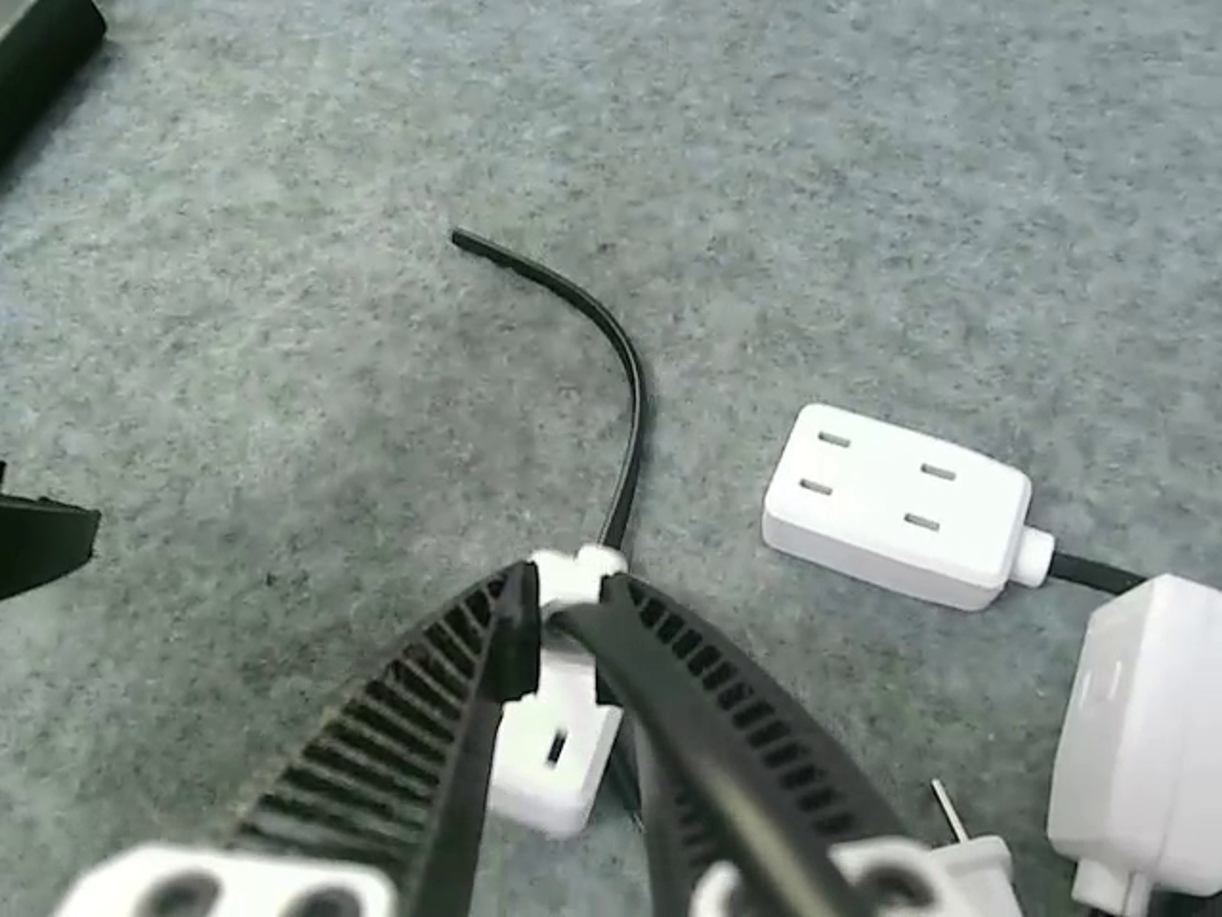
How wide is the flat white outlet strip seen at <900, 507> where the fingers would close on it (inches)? Approx. 1.3 inches.
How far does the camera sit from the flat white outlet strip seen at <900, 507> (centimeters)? Approx. 17.3 centimeters.
